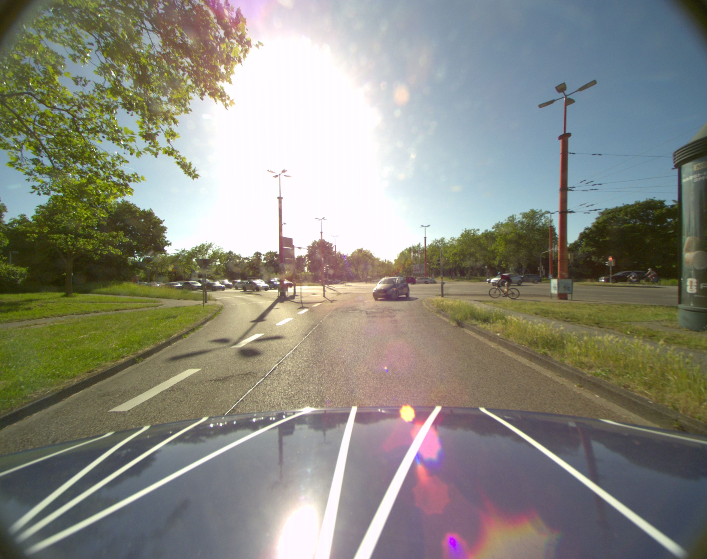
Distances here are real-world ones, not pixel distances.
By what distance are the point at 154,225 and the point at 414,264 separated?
5332 cm

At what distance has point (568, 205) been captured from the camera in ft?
49.6

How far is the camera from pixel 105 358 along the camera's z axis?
5.19 metres

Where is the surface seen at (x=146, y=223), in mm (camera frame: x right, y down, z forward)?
(-29785, -8383, 35494)

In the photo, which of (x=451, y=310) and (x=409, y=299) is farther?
(x=409, y=299)

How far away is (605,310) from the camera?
34.9 feet

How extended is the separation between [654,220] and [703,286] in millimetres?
55327

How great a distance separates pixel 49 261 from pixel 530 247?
8153cm

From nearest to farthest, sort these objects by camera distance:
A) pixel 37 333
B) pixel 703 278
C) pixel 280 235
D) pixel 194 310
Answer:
1. pixel 703 278
2. pixel 37 333
3. pixel 194 310
4. pixel 280 235

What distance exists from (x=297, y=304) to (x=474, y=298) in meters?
12.7

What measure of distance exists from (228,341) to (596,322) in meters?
10.9

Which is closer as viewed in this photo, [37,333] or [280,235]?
[37,333]

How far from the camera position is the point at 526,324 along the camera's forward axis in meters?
6.70

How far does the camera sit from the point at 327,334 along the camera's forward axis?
24.9 feet

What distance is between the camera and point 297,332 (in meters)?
8.00

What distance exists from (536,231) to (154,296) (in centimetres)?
7363

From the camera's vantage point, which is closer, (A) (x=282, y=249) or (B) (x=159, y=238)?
(A) (x=282, y=249)

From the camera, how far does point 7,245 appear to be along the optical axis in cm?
1257

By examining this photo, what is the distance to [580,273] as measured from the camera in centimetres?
4875

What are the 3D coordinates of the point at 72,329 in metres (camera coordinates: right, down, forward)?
(-10.28, 1.69, 9.03)

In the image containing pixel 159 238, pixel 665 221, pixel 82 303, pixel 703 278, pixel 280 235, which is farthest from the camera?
pixel 665 221

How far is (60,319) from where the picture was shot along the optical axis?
12273mm

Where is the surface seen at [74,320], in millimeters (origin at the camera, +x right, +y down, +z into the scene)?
(-12390, 1680, 10964)
